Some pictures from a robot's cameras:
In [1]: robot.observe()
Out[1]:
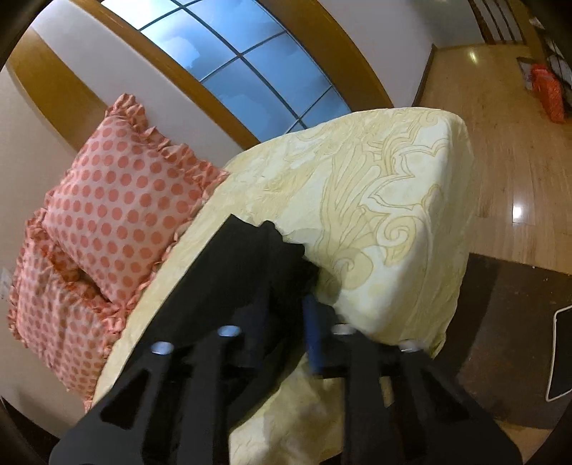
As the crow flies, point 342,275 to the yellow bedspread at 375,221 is 39 millimetres.
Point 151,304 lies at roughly 319 millimetres from the camera.
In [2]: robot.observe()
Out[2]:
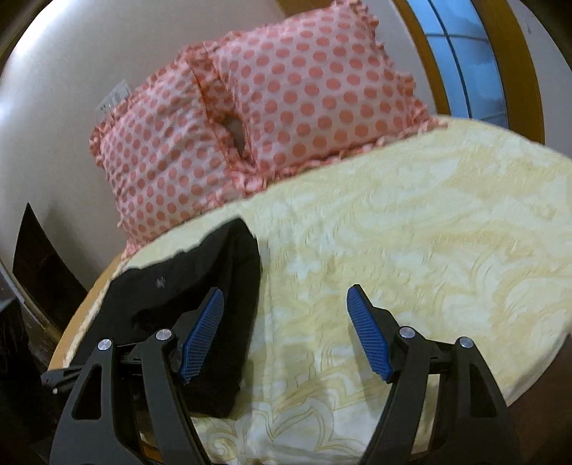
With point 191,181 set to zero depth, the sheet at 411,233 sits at -306 millimetres.
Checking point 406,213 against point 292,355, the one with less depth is point 292,355.
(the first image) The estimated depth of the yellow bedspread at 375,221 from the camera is 126 millimetres.
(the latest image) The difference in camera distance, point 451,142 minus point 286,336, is 132 millimetres.
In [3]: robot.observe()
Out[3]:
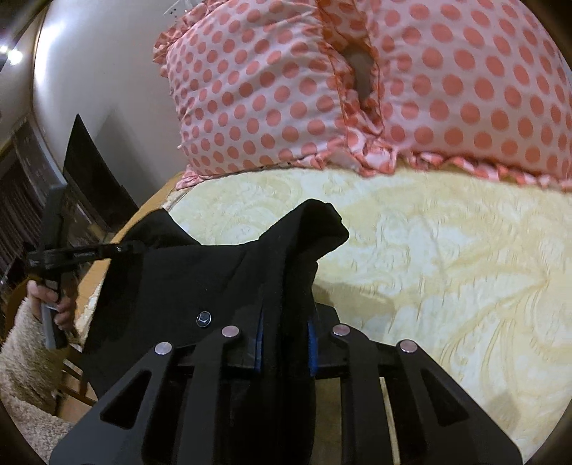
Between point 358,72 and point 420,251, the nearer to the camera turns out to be point 420,251.
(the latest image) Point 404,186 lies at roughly 244 millimetres from the camera.
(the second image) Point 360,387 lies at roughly 101 millimetres from the camera.
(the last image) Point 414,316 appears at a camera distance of 137 millimetres.
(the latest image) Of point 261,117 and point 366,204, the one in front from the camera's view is point 366,204.
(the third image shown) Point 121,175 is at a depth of 957 millimetres.
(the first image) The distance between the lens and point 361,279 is 110 millimetres.
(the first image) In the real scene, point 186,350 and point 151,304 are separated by 329 millimetres, point to point.
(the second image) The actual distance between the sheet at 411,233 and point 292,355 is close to 150 millimetres.
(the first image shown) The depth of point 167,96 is 519 millimetres.
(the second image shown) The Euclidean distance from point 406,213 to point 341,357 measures 161 millimetres.
